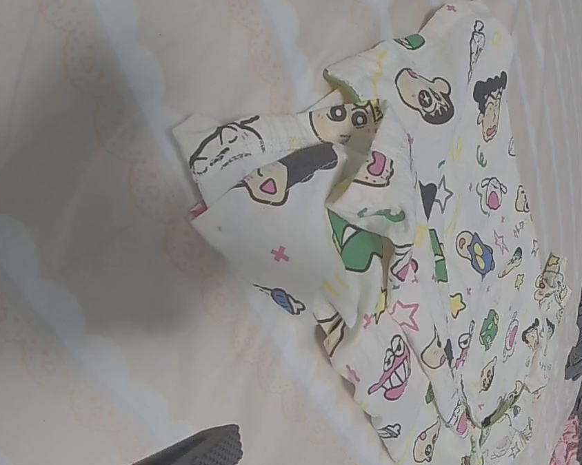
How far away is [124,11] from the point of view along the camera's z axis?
0.456 ft

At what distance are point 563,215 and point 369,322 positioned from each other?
1.603 ft

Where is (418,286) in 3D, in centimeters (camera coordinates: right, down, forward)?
(7.9, 3.4, 21.4)

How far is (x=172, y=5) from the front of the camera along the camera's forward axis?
149 millimetres

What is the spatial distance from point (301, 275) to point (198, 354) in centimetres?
6.3

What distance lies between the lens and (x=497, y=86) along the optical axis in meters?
0.261

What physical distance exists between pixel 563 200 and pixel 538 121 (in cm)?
17.9

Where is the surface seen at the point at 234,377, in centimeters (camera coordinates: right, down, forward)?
(-3.2, 7.4, 18.2)

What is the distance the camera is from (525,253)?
362mm

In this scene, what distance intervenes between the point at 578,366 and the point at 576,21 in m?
0.768

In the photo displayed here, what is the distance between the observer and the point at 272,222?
0.524 feet

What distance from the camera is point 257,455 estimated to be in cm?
19.2

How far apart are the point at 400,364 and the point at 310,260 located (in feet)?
0.342

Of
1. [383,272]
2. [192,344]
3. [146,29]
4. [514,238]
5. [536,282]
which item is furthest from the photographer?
[536,282]

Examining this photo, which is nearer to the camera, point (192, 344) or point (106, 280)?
point (106, 280)

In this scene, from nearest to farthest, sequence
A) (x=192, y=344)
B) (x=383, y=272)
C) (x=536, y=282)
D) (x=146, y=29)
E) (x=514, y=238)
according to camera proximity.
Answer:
(x=146, y=29), (x=192, y=344), (x=383, y=272), (x=514, y=238), (x=536, y=282)

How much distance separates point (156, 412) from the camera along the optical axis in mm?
161

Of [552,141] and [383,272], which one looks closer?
[383,272]

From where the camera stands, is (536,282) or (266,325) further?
(536,282)

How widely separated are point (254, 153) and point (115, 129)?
0.060m

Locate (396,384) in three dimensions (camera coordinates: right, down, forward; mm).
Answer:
(66, 102, 218)

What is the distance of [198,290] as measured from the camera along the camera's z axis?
0.170 metres

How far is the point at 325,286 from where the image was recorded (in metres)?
0.181
